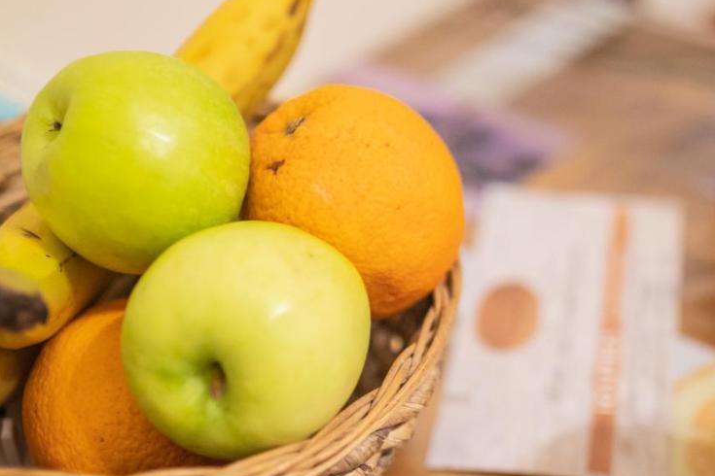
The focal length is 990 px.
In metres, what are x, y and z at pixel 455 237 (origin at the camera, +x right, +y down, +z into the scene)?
(0.05, 0.00, 0.47)

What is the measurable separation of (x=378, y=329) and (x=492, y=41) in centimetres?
49

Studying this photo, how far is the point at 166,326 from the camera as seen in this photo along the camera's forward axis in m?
0.37

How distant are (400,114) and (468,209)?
276 millimetres

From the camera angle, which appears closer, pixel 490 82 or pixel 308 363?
pixel 308 363

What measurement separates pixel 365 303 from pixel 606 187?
0.39 metres

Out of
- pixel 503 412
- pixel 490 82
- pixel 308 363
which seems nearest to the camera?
pixel 308 363

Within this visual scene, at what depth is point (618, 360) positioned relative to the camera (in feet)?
1.92

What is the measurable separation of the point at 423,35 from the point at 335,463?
2.12ft

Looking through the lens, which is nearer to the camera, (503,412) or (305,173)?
(305,173)

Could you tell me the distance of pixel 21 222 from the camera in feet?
1.51

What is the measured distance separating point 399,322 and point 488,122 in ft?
1.15

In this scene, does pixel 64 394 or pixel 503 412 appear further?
pixel 503 412

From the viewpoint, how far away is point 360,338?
40 cm

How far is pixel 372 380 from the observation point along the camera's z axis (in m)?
0.50

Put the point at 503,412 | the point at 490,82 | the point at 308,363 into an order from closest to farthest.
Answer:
the point at 308,363 → the point at 503,412 → the point at 490,82

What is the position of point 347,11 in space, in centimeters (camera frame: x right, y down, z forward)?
(-1, -20, 90)

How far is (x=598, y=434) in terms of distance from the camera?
0.53 m

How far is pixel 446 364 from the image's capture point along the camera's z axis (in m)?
0.60

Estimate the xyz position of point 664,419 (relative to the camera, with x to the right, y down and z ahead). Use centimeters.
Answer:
(17, 10, 54)

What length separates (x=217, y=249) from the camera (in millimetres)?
385

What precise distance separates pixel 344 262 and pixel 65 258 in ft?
0.44

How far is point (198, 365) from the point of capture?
382mm
